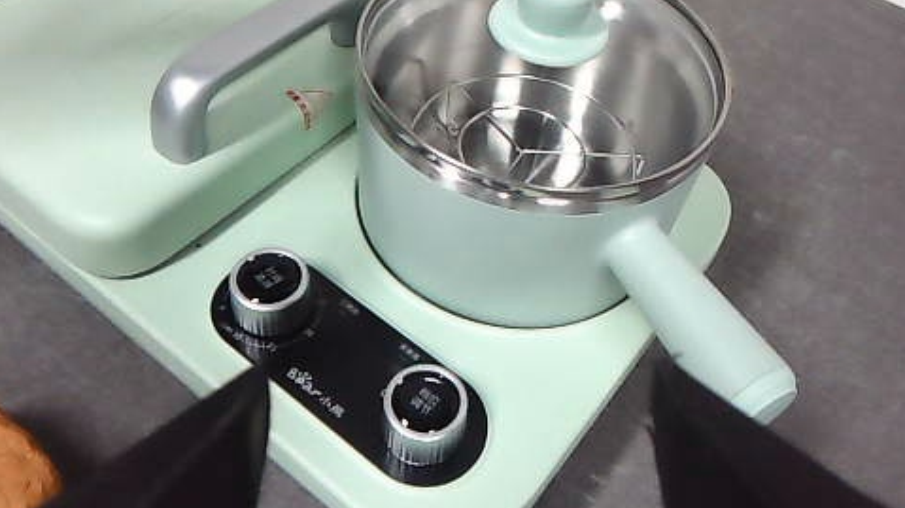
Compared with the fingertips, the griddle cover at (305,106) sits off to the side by 7.5cm left.
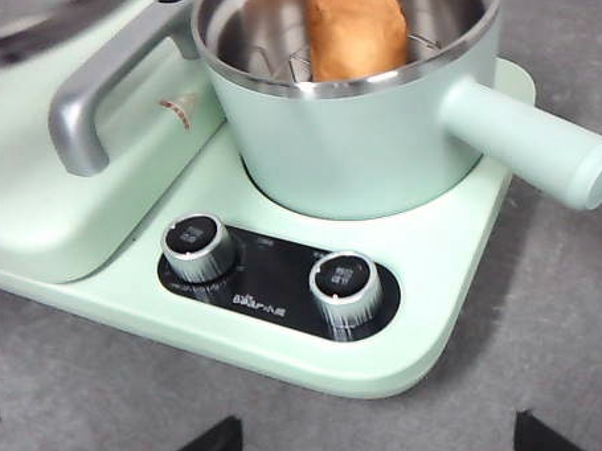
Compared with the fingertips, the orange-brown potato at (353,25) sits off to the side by 1.1cm left.
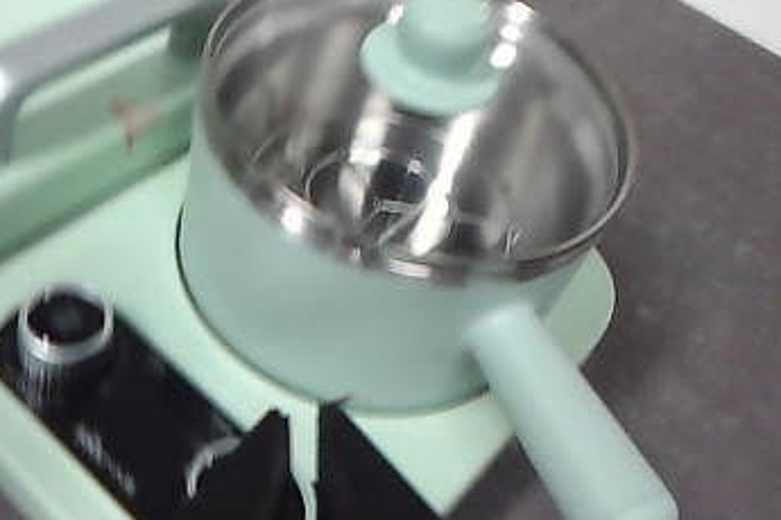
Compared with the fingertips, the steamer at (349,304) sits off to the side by 1.6cm right.
